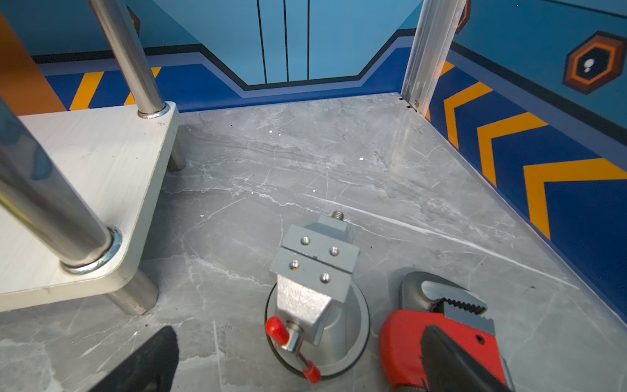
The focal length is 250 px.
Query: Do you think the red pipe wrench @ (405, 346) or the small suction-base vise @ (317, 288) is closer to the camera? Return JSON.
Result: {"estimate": "small suction-base vise"}
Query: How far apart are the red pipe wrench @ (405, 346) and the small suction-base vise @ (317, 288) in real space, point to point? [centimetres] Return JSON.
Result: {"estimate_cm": 8.1}
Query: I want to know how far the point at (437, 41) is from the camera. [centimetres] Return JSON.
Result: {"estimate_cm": 39.5}
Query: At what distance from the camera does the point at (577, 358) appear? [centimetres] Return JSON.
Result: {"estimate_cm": 17.1}
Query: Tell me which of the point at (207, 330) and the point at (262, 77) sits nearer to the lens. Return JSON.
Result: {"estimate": "point at (207, 330)"}
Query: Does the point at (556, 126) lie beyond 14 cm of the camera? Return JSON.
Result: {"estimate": true}
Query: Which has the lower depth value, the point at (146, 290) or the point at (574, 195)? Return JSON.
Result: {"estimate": "point at (146, 290)"}
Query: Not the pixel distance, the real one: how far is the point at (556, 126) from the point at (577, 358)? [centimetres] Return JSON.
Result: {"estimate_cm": 20.9}
